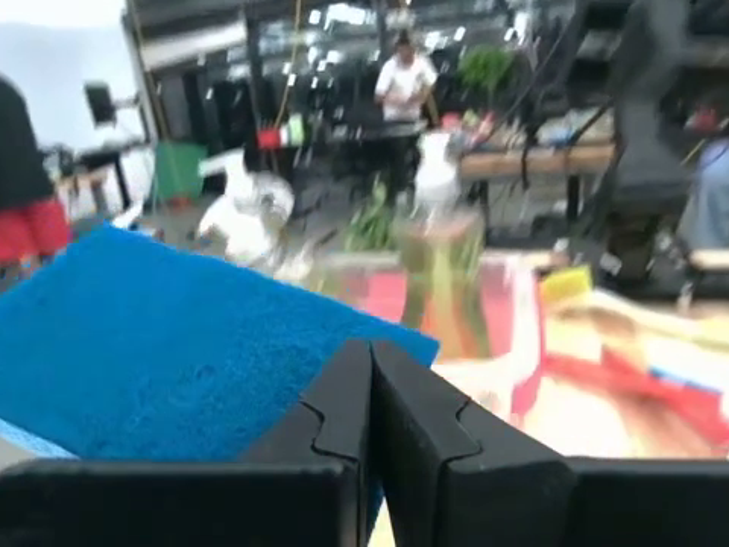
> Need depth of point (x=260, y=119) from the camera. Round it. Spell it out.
four hundred eighty-eight centimetres
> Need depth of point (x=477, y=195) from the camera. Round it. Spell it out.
two hundred seventy-eight centimetres
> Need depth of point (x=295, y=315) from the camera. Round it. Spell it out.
twelve centimetres
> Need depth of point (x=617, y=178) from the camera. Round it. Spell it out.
fifty-eight centimetres
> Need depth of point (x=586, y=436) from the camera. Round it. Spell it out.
forty centimetres
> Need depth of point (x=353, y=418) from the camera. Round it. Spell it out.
seven centimetres
